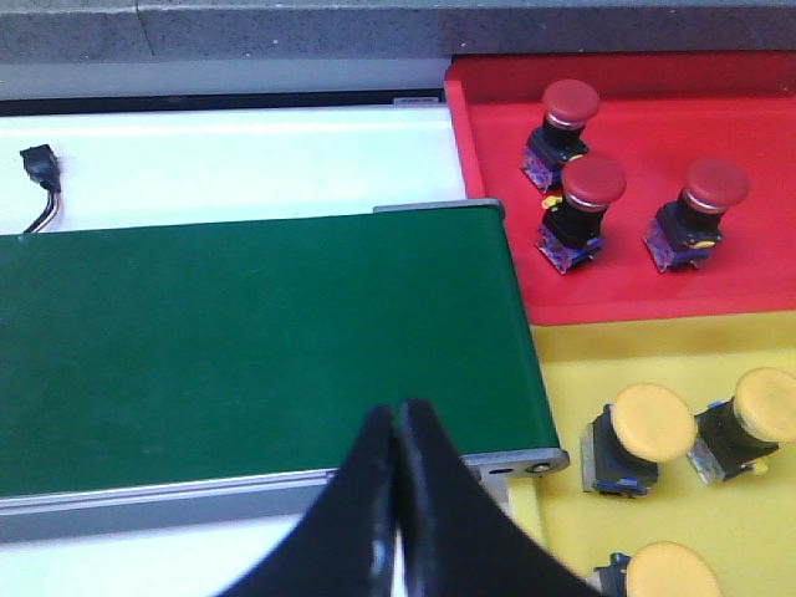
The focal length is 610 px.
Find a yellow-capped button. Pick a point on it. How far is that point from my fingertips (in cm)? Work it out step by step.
Where the fingertips would meet: pixel (409, 452), depth ≈ 11.7 cm
Yellow-capped button: pixel (653, 423), depth ≈ 28.3 cm
Forward = object depth − fingertip depth = 28.3 − 11.7 = 16.6 cm
Right of the fingertips ≈ 11.6 cm
Down from the fingertips ≈ 3.2 cm
Distance = √(forward² + right² + down²) = √(16.6² + 11.6² + 3.2²) = 20.5 cm
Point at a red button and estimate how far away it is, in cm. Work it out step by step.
Location: (570, 100)
Edge pixels: (542, 101), (598, 101)
Size in pixels = 598 − 542 = 56 px
Physical size ≈ 3.6 cm
Depth = focal length × physical size ÷ size in pixels = 610 × 3.6 ÷ 56 = 39.2 cm
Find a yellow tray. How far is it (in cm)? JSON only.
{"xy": [739, 522], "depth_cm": 33.1}
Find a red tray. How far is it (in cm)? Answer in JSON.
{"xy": [675, 108], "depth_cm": 52.0}
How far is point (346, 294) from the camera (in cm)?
32.9
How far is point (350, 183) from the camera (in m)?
0.467
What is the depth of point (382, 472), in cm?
8.7
